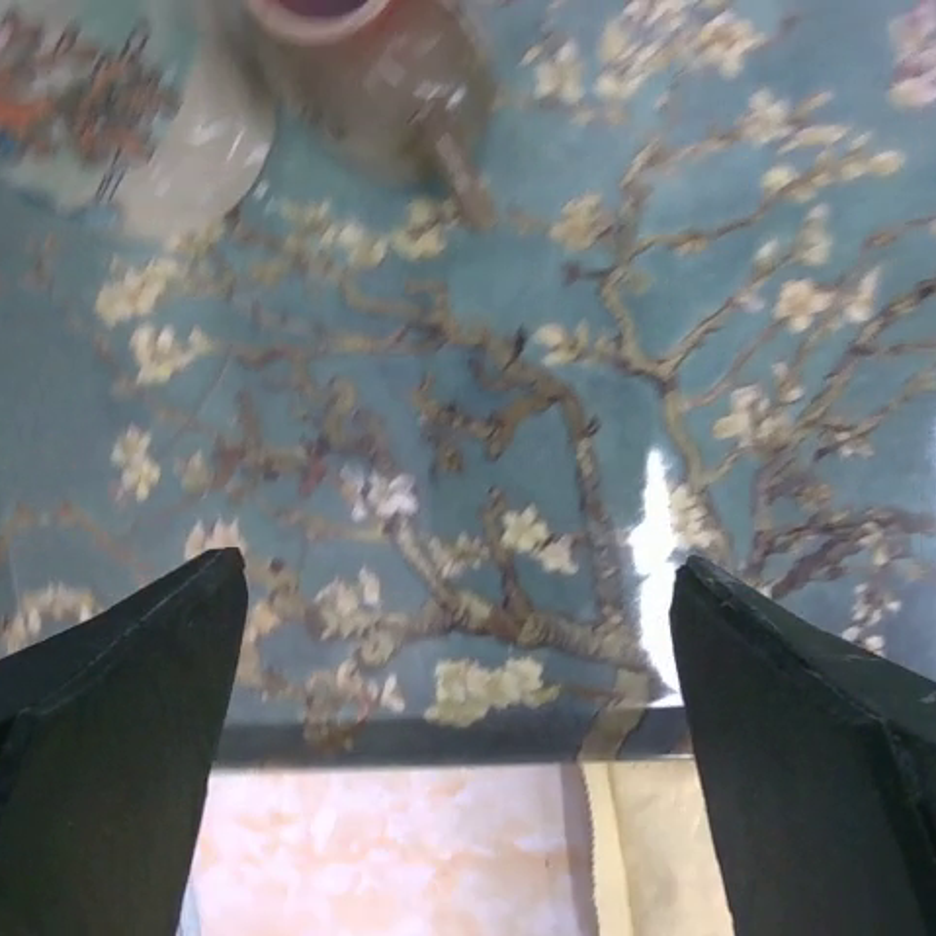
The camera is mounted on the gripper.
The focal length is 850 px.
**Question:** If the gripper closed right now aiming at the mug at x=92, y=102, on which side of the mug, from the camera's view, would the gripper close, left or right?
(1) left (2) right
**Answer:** 2

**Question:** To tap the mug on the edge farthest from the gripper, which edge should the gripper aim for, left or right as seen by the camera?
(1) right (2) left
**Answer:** 2

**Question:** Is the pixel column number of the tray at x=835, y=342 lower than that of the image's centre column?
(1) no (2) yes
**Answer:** 1

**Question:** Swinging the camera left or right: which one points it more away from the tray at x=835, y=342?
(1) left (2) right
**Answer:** 1

